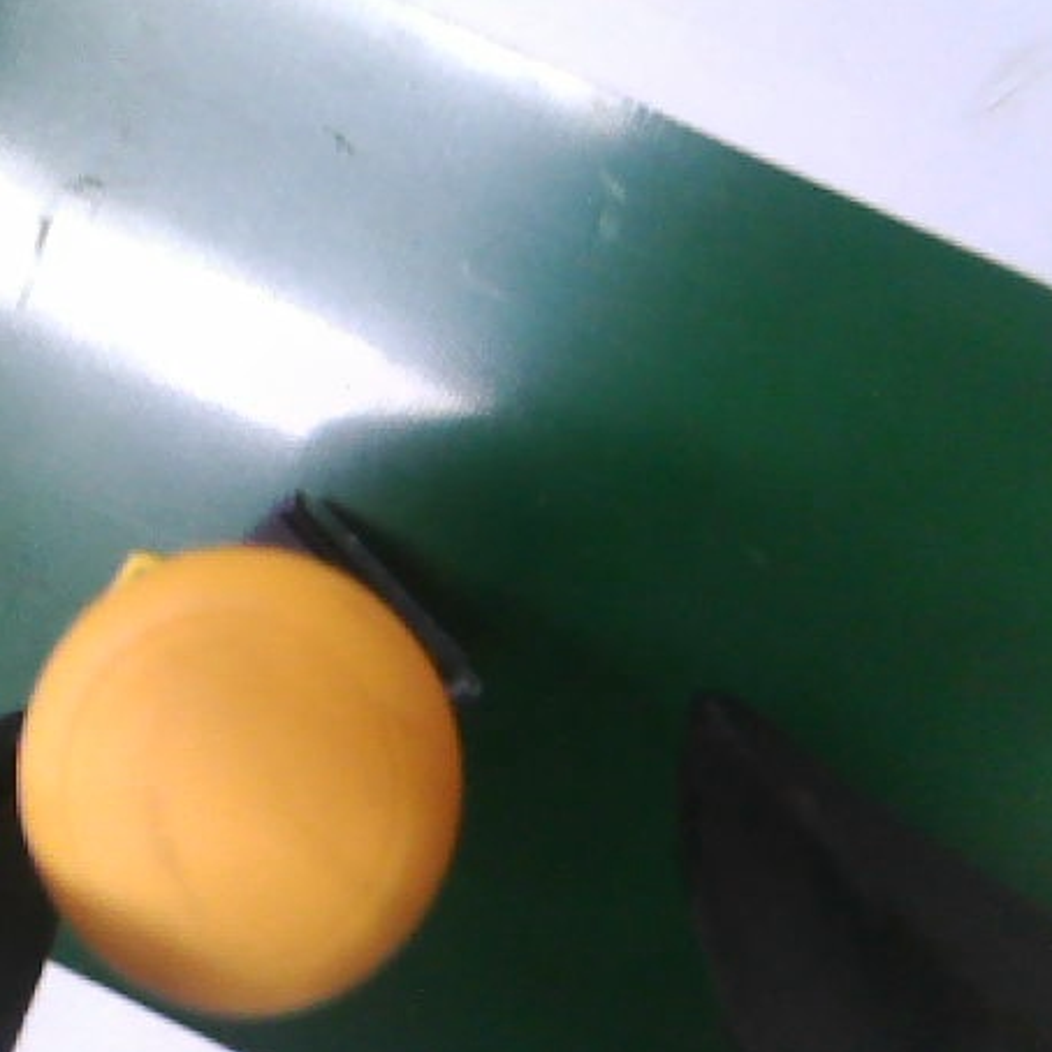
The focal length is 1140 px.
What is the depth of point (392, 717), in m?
0.089
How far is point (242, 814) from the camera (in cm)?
8.3
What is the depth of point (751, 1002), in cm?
9.8
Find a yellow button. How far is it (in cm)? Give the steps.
Location: (242, 751)
Edges: (81, 619), (404, 941)
Span in the image = √((404 - 81)² + (941 - 619)²) = 456 px
Actual span ≈ 3.5 cm
Depth = focal length · actual span / span in the image = 1140 · 3.5 / 456 = 8.8 cm
